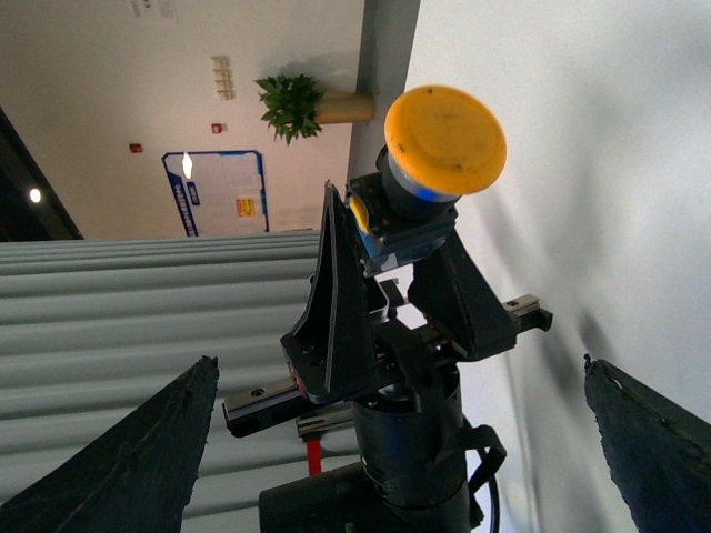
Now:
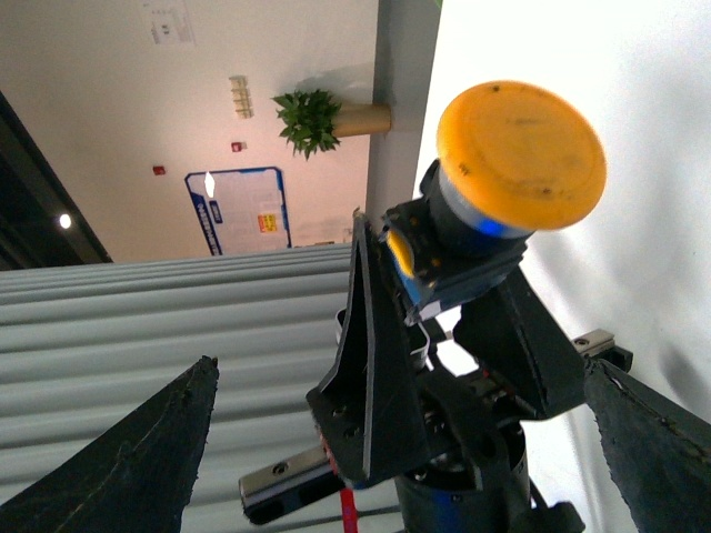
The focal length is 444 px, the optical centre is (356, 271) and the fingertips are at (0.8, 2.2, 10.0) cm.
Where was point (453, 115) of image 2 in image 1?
[396, 109]
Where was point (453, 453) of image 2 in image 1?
[400, 385]
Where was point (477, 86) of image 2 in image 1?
[416, 85]
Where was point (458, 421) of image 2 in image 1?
[403, 358]
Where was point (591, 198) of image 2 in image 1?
[492, 173]
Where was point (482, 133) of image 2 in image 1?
[416, 123]
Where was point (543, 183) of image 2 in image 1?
[457, 161]
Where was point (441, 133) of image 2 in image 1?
[388, 122]
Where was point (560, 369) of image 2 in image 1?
[487, 318]
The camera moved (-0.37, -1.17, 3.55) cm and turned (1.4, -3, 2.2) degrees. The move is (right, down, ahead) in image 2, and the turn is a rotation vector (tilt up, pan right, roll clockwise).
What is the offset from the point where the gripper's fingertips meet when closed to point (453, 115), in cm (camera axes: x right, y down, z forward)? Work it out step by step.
In image 1: (396, 109)
Lens distortion: small
Without the rotation = (396, 109) rotated by (-1.4, 3, -2.2) degrees = (413, 118)
Shift in x = 413 - 453 = -40 px
Pixels from centre = 413 - 356 = 57 px
Depth = (focal length × move right - pixels from centre × move ahead) / shift = (444 × (-0.37) - 57 × 3.55) / (-40) = (-164.28 - 202.35) / (-40) = -366.63 / (-40) = 9.2 cm
Right of the camera = (x - centre x) × depth / focal length = (453 - 356) × 9.2 / 444 = 2.0 cm
Down from the camera = (y - centre y) × depth / focal length = (115 - 271) × 9.2 / 444 = -3.2 cm
Offset = (right, down, depth) - fingertips = (2.0, -3.2, 9.2) - (0.8, 2.2, 10.0) = (1.2, -5.4, -0.8) cm
Between the fingers? no
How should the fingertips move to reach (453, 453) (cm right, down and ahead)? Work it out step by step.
In image 1: (400, 385)
Lens distortion: small
Without the rotation = (400, 385) rotated by (-1.4, 3, -2.2) degrees = (429, 395)
Shift in y = 395 - 453 = -58 px
Pixels from centre = 395 - 271 = 124 px
Depth = (focal length × move down - pixels from centre × move ahead) / shift = (444 × (-1.17) - 124 × 3.55) / (-58) = (-519.48 - 440.2) / (-58) = -959.68 / (-58) = 16.5 cm
Right of the camera = (x - centre x) × depth / focal length = (453 - 356) × 16.5 / 444 = 3.6 cm
Down from the camera = (y - centre y) × depth / focal length = (453 - 271) × 16.5 / 444 = 6.8 cm
Offset = (right, down, depth) - fingertips = (3.6, 6.8, 16.5) - (0.8, 2.2, 10.0) = (2.8, 4.6, 6.5) cm
Between the fingers? no
